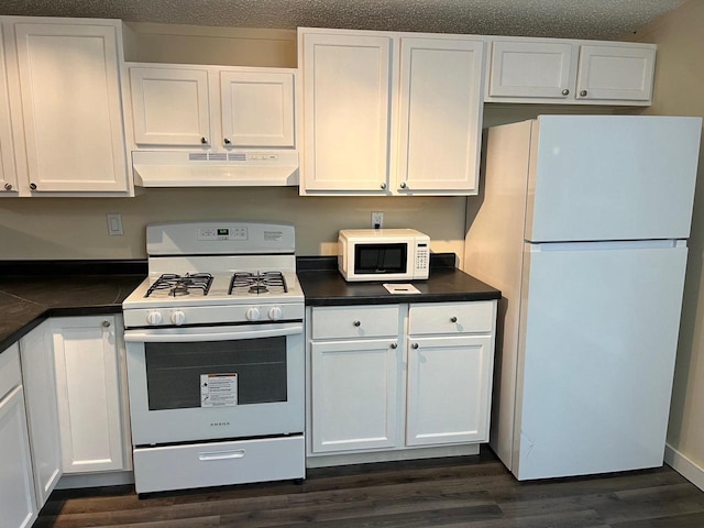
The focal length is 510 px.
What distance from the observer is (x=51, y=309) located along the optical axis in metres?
2.10

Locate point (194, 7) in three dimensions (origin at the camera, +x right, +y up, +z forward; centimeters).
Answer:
(-71, 116, 232)

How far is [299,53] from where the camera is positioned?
2.35 metres

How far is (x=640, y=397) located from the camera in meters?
2.44

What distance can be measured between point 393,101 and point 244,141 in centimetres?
73

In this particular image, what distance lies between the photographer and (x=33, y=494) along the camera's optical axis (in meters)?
1.98

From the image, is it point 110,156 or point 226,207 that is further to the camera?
point 226,207

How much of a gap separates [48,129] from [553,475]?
2.81m

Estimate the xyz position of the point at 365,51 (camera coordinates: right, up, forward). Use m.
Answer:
(0.06, 0.99, 2.39)

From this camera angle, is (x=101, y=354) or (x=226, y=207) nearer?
(x=101, y=354)

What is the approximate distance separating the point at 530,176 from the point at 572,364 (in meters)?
0.88

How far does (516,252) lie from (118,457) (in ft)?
6.57

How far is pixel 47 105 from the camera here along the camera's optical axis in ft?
7.37

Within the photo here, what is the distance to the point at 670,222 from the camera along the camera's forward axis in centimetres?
229

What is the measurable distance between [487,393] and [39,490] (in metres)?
1.97

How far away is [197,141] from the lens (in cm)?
237

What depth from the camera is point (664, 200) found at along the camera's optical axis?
2268 millimetres

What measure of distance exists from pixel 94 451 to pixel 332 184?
162 cm

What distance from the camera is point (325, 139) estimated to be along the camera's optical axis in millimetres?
2443

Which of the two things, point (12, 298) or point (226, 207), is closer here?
point (12, 298)

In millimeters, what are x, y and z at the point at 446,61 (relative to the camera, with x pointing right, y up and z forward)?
(447, 964, 2445)
